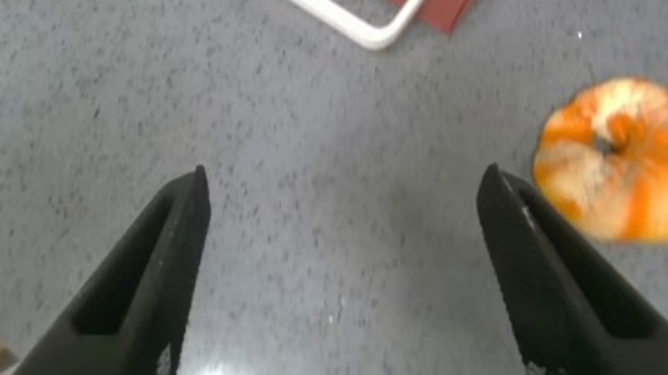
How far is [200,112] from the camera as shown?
336 mm

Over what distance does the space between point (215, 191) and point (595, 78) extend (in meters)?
0.276

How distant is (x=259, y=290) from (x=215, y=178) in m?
0.081

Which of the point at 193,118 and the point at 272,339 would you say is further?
the point at 193,118

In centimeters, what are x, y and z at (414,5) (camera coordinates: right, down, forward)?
(4.9, -11.3, 30.8)

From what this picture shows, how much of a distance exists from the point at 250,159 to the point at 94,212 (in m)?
0.112

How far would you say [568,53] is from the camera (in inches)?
14.01

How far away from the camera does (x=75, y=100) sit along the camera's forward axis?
33.4 centimetres

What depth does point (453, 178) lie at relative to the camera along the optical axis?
334 mm

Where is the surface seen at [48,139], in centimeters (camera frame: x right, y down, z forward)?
(-20.0, -3.3, 32.8)

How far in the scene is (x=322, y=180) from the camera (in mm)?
330

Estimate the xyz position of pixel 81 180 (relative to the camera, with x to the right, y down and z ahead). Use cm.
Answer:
(-17.4, -0.5, 32.3)

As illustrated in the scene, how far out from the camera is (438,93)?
0.346 metres

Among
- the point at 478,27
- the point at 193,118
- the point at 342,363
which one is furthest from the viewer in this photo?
the point at 478,27

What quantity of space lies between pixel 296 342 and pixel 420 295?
86mm

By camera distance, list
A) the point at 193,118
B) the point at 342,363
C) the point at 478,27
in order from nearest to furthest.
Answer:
1. the point at 342,363
2. the point at 193,118
3. the point at 478,27

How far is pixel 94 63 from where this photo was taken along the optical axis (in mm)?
340

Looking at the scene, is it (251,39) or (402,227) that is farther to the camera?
(251,39)

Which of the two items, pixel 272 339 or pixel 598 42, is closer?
pixel 272 339

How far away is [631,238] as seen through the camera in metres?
0.307

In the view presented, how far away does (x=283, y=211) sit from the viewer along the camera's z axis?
12.80 inches

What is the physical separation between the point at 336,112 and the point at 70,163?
188 mm

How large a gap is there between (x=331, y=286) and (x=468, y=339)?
0.311ft
